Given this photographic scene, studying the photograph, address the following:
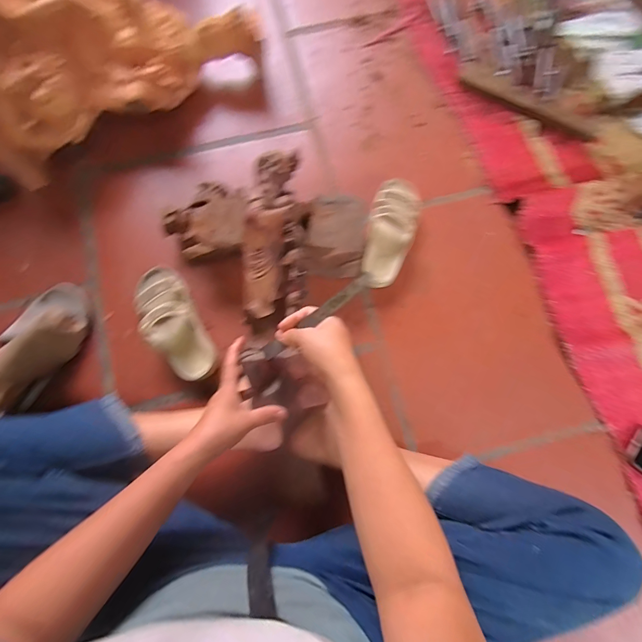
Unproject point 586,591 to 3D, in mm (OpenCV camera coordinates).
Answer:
(279, 285, 354)

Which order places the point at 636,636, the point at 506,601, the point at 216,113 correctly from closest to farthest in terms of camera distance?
1. the point at 506,601
2. the point at 636,636
3. the point at 216,113

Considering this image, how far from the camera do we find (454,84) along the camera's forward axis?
762 millimetres

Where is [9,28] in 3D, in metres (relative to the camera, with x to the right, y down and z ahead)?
(-0.524, -0.491, 0.565)

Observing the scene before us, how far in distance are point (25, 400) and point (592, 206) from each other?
3.860 feet

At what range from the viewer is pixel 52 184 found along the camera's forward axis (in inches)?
27.13

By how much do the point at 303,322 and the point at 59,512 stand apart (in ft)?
1.197

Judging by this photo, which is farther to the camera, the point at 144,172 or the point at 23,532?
the point at 144,172

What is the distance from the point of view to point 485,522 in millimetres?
414

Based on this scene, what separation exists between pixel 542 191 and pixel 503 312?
0.934ft

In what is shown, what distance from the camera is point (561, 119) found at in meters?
0.755

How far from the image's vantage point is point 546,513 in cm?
39.1

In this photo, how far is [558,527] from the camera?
0.376m

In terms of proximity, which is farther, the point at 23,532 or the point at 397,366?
the point at 397,366

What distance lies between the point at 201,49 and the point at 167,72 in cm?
8.8

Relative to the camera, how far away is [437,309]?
26.45 inches

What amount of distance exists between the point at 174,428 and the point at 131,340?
0.232 meters

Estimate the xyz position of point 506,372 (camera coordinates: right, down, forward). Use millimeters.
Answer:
(365, 101, 660)

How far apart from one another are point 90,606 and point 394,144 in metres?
0.872

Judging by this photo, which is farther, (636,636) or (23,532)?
(636,636)

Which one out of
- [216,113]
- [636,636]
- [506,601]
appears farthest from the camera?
[216,113]

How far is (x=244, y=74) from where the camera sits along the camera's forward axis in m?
0.773

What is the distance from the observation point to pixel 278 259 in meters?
0.483
